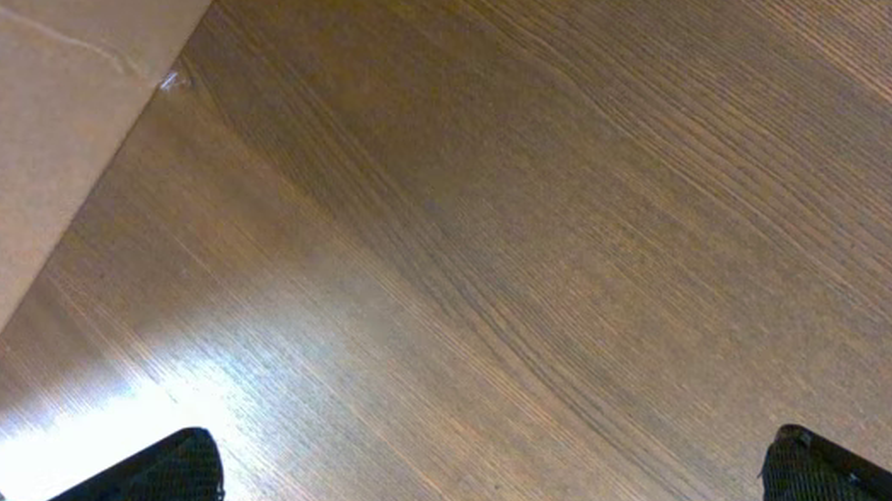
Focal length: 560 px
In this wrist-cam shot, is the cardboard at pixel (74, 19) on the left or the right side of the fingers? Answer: Confirmed: left.
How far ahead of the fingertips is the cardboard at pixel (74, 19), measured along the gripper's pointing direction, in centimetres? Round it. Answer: Around 32 centimetres forward.
